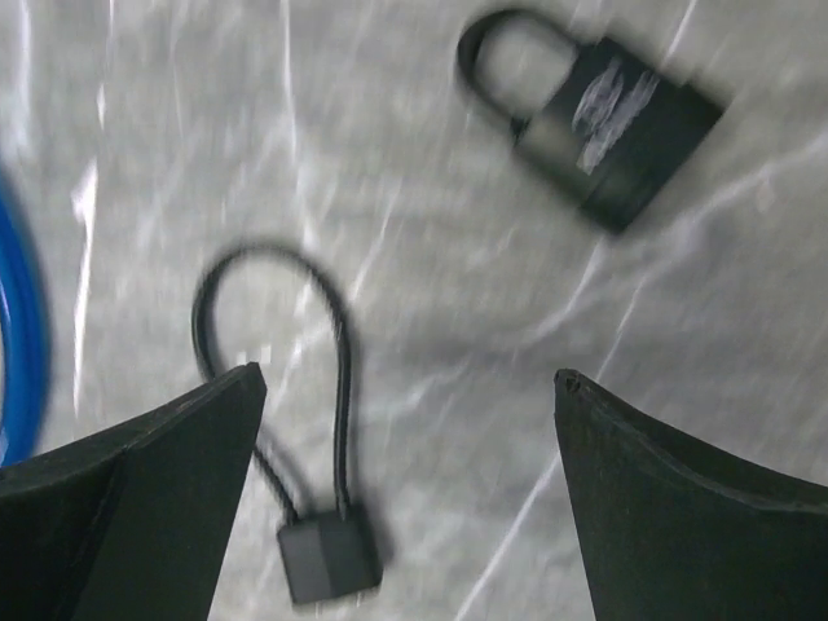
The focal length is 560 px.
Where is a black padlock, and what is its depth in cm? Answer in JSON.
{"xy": [611, 139], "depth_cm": 18.3}
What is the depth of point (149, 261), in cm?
22.4
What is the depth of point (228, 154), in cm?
21.9
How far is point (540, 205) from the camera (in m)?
0.210
